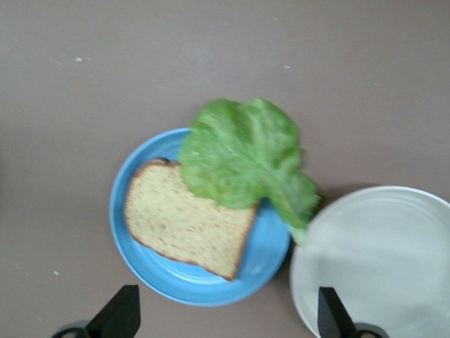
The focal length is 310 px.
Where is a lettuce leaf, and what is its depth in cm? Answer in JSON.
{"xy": [239, 154], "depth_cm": 30.3}
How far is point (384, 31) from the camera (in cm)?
30.7
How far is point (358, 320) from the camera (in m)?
0.349
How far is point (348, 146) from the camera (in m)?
0.327
